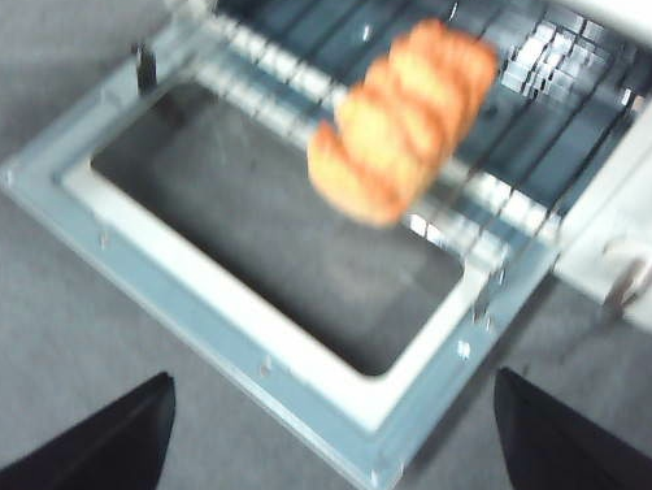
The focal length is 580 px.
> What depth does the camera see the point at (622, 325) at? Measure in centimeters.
I'd estimate 34.2 centimeters.
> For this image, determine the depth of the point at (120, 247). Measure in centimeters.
Maybe 33.9 centimeters.
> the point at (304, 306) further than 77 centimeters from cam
no
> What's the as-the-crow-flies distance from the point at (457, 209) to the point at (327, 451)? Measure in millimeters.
roughly 154 millimeters
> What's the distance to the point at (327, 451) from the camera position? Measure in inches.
The camera is 11.4 inches from the point at (327, 451).
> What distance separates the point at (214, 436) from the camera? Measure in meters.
The camera is 0.330 meters from the point at (214, 436).
